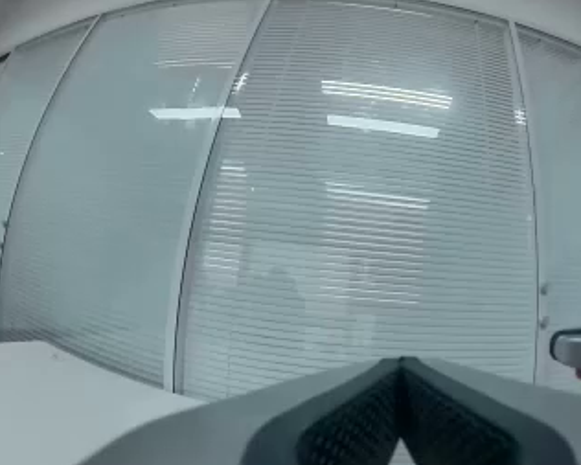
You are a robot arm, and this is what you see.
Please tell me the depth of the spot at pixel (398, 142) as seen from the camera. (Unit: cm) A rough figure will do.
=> Roughly 74 cm.
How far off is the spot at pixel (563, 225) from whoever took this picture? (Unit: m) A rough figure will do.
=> 0.54 m from the camera.
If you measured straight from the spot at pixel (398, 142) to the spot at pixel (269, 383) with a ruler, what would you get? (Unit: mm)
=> It's about 788 mm.
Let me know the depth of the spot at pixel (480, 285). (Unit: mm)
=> Somewhere near 604 mm.
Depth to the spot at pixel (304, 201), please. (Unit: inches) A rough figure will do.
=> Somewhere near 31 in.
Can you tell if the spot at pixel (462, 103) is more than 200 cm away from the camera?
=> Nope
